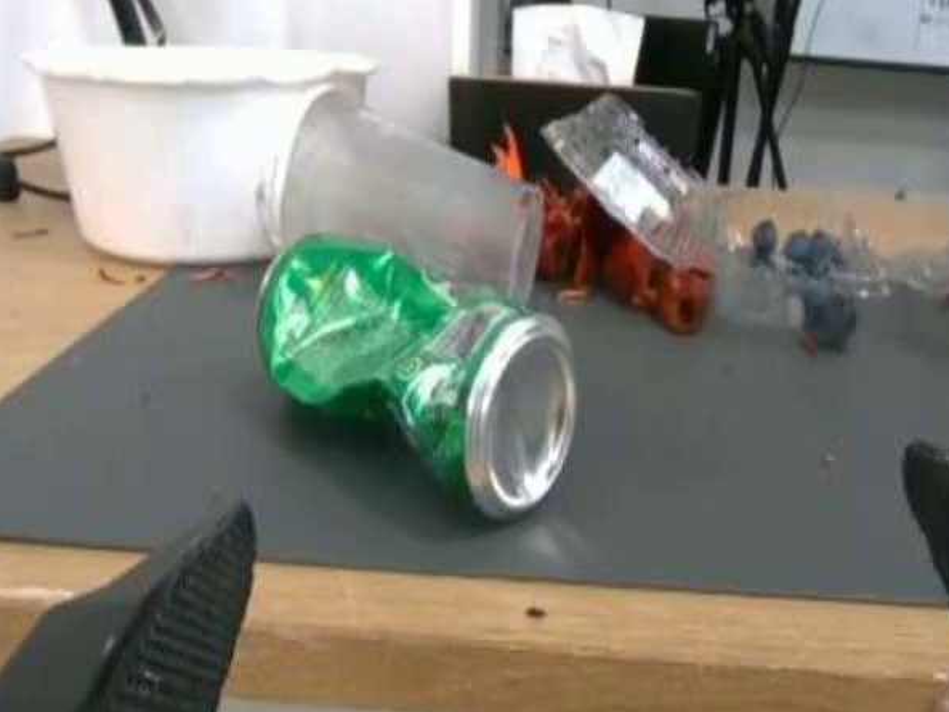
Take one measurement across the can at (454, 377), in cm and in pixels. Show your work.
True size ≈ 14.2 cm
Endpoints: (269, 265), (569, 447)
Size in the image = √((569 - 269)² + (447 - 265)²) = 351 px
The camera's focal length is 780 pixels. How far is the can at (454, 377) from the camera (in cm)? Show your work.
Depth = focal length · true size / size in the image = 780 · 14.2 / 351 = 31.6 cm
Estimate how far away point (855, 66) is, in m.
2.44
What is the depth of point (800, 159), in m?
2.73
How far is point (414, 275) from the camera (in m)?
0.33
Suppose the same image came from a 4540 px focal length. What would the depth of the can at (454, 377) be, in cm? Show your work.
Depth = focal length · true size / size in the image = 4540 · 14.2 / 351 = 183.7 cm
